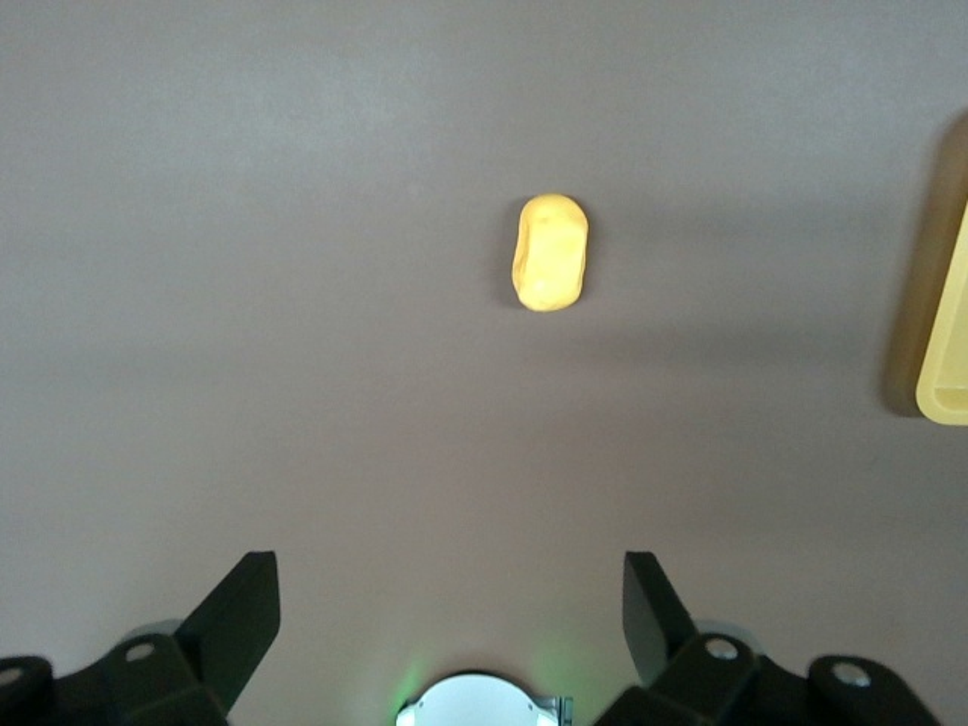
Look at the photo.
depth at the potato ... 45.5 centimetres
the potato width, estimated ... 5.7 centimetres
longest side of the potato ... 9.4 centimetres
